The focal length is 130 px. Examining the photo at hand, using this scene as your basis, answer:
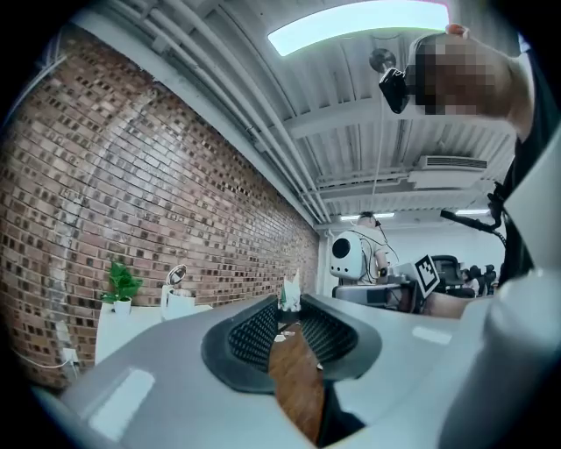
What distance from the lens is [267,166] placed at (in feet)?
6.075

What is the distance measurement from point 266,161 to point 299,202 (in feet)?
4.220

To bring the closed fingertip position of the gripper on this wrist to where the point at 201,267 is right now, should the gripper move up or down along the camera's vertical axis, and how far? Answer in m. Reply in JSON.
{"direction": "down", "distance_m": 0.283}

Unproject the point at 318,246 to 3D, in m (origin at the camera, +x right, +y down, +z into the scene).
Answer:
(1.150, 0.650, 4.160)

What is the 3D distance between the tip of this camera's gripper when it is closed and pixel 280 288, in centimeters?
212.6

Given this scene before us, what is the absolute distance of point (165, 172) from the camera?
28.41 inches

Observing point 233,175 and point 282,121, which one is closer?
point 233,175

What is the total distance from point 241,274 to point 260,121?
1.610 metres

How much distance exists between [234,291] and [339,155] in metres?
2.414

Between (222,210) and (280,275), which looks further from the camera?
(280,275)

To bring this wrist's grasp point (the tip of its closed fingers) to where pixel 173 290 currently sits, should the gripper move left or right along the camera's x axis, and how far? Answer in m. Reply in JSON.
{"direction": "left", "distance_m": 0.558}

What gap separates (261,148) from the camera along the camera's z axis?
161.3cm

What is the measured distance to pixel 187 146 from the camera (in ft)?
2.771

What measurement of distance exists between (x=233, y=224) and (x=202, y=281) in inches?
24.41

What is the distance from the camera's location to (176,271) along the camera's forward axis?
54.0 centimetres

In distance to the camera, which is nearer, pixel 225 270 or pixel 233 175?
pixel 225 270

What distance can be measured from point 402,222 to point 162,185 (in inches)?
176.41

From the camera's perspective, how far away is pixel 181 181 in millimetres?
839

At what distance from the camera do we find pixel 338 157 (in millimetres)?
1948

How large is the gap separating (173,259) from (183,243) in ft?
0.444

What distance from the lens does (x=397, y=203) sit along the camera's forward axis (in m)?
2.733

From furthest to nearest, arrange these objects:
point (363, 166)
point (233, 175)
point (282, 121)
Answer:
point (363, 166) → point (282, 121) → point (233, 175)

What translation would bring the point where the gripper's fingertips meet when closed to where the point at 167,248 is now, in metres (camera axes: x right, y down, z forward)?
(-0.807, 0.098, 0.633)

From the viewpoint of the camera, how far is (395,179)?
1.836 m

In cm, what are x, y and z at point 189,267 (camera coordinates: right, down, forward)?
(-71.6, 31.7, 87.1)

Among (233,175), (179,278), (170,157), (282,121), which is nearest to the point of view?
(179,278)

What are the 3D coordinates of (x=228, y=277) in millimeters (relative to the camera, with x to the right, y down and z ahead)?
(-531, 495, 1186)
